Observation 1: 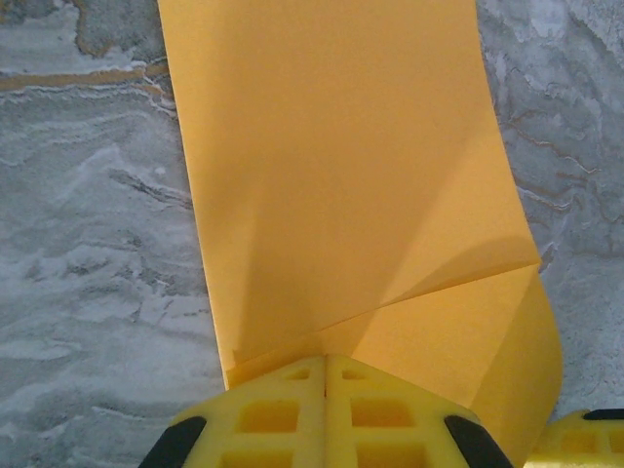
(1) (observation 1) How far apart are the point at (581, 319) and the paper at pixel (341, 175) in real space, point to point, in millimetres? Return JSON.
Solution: {"estimate_mm": 128}
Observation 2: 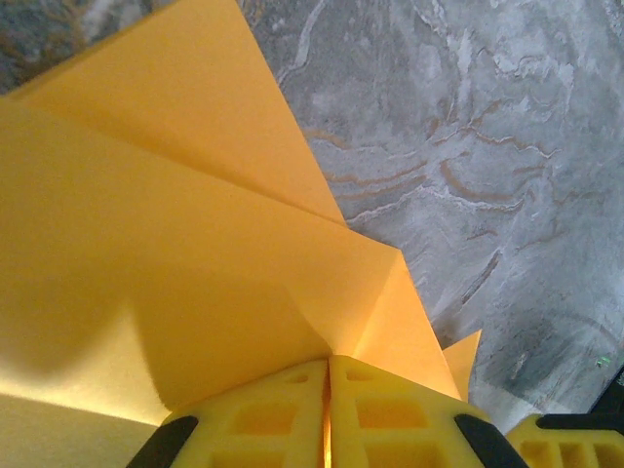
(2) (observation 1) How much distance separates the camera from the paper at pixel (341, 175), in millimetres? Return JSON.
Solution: {"estimate_mm": 95}
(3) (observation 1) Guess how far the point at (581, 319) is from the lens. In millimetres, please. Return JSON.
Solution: {"estimate_mm": 155}
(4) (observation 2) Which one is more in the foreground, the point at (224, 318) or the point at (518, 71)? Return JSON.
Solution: {"estimate": "point at (224, 318)"}
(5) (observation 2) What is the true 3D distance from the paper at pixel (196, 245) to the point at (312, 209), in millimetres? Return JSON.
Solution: {"estimate_mm": 24}
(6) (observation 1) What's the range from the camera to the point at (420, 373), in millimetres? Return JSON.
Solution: {"estimate_mm": 108}
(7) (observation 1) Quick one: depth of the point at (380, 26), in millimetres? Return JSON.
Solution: {"estimate_mm": 101}
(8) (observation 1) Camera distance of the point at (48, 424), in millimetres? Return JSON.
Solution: {"estimate_mm": 68}
